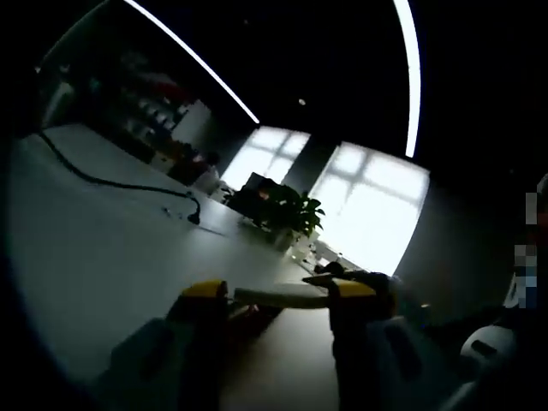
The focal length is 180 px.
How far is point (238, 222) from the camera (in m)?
1.02
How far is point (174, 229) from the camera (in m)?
0.33
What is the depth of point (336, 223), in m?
2.61
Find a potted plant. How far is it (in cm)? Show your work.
Position in the image: (289, 213)
Edge pixels: (268, 190), (308, 237)
Span in the image = √((308 − 268)² + (237 − 190)²) = 62 px
Real span ≈ 39.4 cm
Depth = focal length × real span ÷ span in the image = 180 × 39.4 ÷ 62 = 114.4 cm
